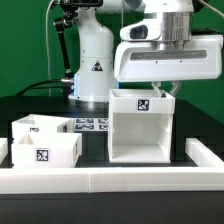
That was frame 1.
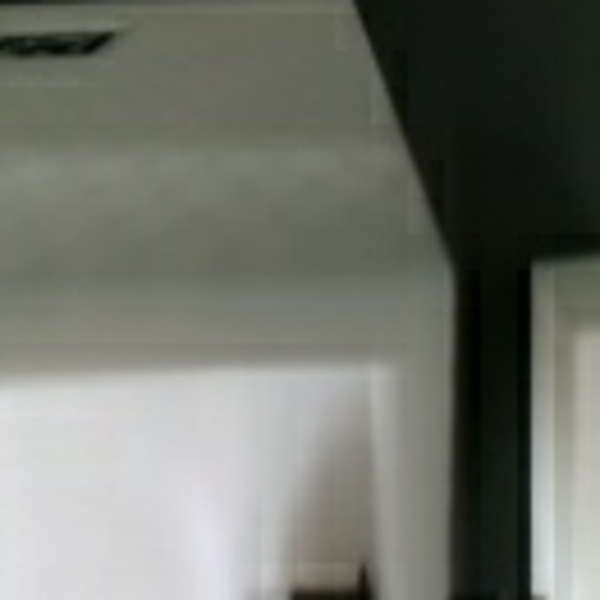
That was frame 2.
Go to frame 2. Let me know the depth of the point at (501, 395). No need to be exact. about 185 mm
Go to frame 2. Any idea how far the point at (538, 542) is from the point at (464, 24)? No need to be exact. about 78 mm
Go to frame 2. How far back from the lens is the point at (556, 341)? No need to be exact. about 165 mm
